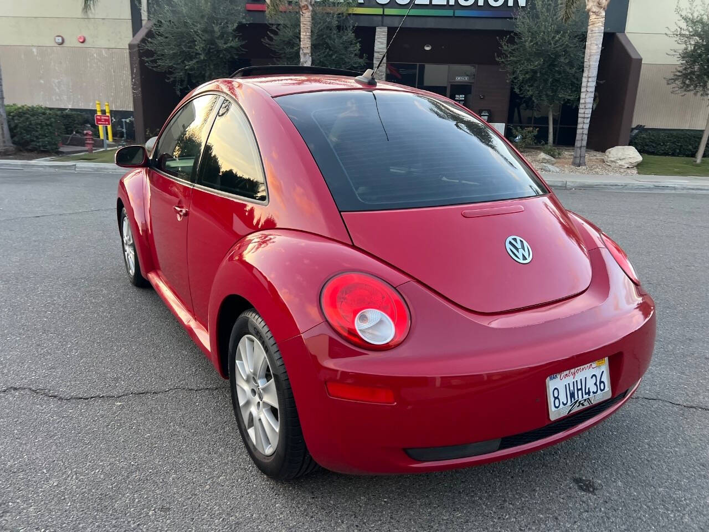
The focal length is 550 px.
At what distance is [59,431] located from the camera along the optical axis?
259 cm

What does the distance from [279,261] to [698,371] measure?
270 centimetres

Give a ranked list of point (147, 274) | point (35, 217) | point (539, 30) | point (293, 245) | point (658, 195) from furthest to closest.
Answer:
point (539, 30)
point (658, 195)
point (35, 217)
point (147, 274)
point (293, 245)

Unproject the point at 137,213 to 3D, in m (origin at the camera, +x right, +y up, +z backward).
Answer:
(-1.52, 0.37, -3.82)

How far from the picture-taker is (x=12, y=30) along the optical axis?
2094 cm

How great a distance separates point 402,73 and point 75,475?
22286 millimetres

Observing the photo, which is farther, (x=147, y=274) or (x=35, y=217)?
(x=35, y=217)

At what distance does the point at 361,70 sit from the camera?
66.9 feet

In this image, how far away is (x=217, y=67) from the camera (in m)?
18.2

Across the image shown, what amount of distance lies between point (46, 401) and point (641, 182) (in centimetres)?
1298

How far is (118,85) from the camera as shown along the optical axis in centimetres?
2112

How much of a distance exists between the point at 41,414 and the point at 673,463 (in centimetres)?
298

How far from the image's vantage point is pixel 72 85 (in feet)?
69.7

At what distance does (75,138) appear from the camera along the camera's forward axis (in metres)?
18.5

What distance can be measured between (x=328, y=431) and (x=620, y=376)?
44.5 inches

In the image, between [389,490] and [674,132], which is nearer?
[389,490]

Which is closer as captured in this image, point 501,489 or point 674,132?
point 501,489

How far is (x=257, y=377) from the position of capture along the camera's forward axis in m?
2.18

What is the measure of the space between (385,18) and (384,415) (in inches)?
731

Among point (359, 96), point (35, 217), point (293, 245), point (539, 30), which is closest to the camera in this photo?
point (293, 245)

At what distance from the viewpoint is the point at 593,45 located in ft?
43.4

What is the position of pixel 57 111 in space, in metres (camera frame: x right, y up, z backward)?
(-9.12, 4.75, -16.80)

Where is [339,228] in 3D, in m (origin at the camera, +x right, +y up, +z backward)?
(-0.06, 0.14, -2.07)
